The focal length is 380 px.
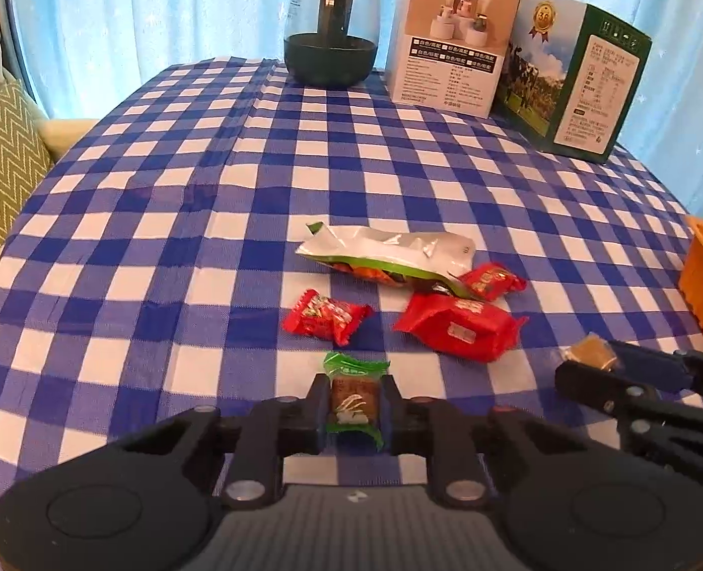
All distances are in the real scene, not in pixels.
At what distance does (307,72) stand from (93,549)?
1.644ft

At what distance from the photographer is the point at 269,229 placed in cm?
24.4

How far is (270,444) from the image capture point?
7.6 cm

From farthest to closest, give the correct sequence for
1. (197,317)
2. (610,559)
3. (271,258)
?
(271,258) > (197,317) > (610,559)

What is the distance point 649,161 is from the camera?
25.73 inches

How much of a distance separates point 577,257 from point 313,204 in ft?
0.710

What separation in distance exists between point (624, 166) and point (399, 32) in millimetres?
382

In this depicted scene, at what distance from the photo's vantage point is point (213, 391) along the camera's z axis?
0.166 m

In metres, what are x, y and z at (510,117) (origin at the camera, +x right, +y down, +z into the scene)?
(0.217, -0.231, 0.446)

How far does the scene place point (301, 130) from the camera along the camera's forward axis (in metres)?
0.346

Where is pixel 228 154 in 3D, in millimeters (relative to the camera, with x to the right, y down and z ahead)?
(-106, -113, 299)

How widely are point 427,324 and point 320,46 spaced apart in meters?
0.410

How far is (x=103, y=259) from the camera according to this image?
0.688 ft

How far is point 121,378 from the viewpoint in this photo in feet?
0.528

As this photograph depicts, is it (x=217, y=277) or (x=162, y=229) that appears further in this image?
(x=162, y=229)

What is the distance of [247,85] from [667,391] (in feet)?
1.712

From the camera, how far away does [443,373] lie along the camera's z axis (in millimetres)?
188

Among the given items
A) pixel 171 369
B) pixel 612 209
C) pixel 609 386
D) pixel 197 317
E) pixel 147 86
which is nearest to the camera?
pixel 609 386

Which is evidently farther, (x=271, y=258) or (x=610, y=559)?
(x=271, y=258)

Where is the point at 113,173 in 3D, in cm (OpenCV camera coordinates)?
(-20.8, -9.8, 27.0)

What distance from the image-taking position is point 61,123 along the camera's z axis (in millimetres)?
737

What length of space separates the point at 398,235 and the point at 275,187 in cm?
10.8
